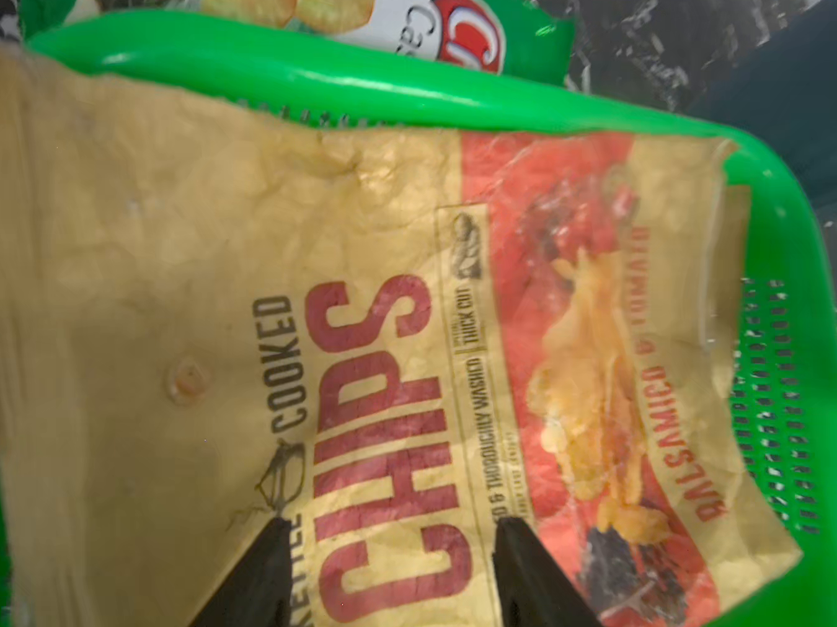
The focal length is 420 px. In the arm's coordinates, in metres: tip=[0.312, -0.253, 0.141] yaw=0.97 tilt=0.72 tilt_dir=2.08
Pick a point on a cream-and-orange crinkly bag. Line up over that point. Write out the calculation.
Cream-and-orange crinkly bag: at (385, 335)
Spot straight below the gripper: (354, 494)
Error right in the image ≈ 0.010 m
Error up in the image ≈ 0.048 m
Image right, in the arm's axes = (cos(yaw), sin(yaw)) = (cos(0.97), sin(0.97)) = (0.565, 0.825)
Image up, in the arm's axes = (-sin(yaw), cos(yaw)) = (-0.825, 0.565)
Move = error right × image right + error up × image up = 0.010 × (0.565, 0.825) + 0.048 × (-0.825, 0.565) = (-0.034, 0.035) m
New position = tip + move = (0.312, -0.253) + (-0.034, 0.035) = (0.278, -0.218) m
Distance to move = √((-0.034)² + 0.035²) = 0.049 m
Lined up to begin with (within 0.02 m)? 0.049 ≥ 0.02, so no
